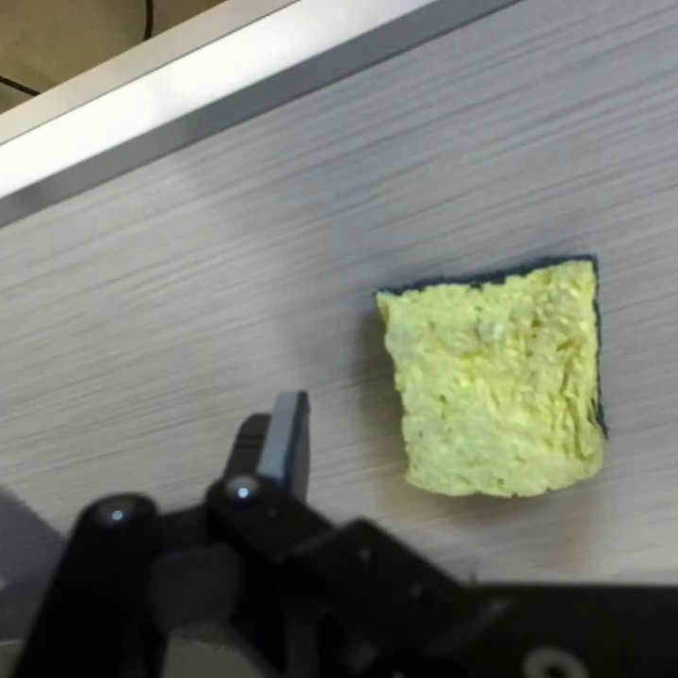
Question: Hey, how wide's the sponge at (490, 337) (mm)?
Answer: 48 millimeters.

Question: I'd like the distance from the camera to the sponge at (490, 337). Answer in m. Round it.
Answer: 0.16 meters.

